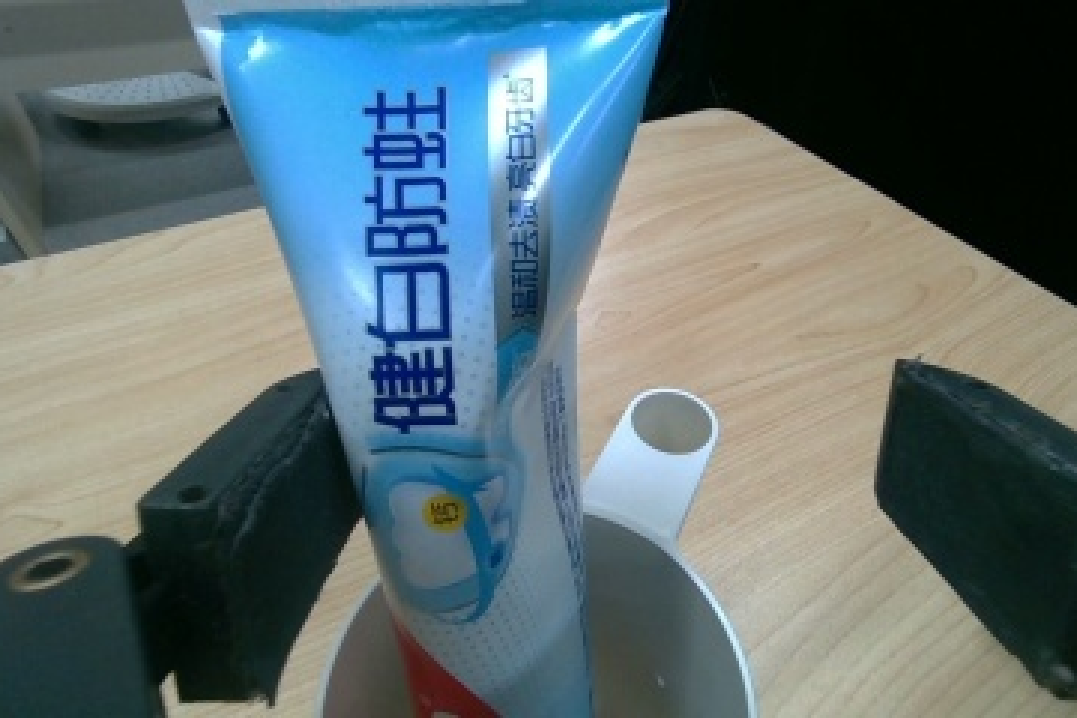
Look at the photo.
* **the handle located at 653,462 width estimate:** 0.8 inches.
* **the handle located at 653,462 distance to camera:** 5.6 inches.
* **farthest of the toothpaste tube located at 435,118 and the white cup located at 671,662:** The white cup.
